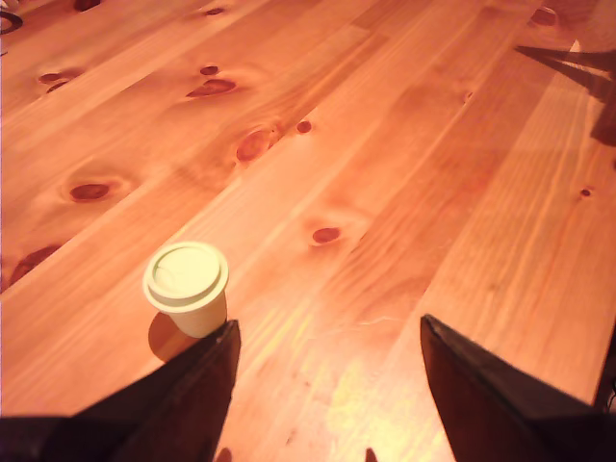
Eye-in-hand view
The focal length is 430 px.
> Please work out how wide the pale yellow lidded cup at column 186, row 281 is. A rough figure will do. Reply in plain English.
The span of the pale yellow lidded cup at column 186, row 281 from edge to edge is 3 centimeters.
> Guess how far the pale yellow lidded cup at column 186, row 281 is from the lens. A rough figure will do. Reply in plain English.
The picture puts the pale yellow lidded cup at column 186, row 281 at a depth of 19 centimeters.
